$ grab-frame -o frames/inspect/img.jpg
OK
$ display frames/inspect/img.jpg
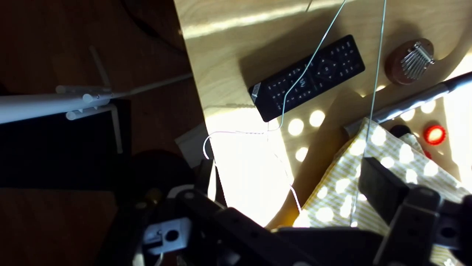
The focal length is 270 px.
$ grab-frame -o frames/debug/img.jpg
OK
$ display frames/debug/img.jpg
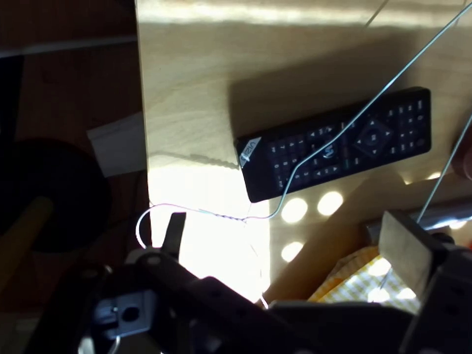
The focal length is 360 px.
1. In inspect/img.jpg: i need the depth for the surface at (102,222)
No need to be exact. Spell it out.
one hundred twenty-four centimetres
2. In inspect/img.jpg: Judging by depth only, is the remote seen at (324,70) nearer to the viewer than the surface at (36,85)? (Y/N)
Y
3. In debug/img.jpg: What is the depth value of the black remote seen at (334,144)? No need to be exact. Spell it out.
twenty-nine centimetres
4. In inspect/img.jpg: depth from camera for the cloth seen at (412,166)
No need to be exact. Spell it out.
thirty-nine centimetres
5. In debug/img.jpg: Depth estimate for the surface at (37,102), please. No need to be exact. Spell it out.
ninety-five centimetres
